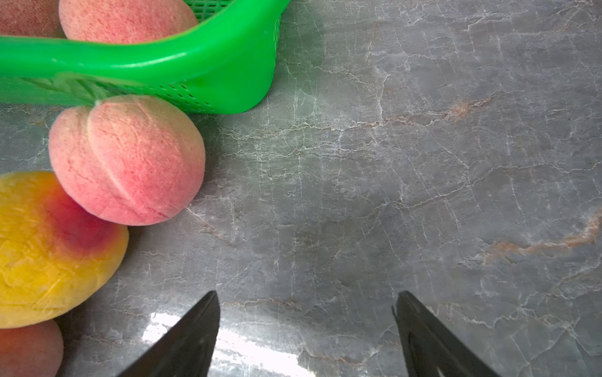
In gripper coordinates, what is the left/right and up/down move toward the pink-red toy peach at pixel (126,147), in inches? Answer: 3.6 in left; 2.2 in up
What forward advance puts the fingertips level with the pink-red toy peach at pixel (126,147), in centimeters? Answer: 4.1 cm
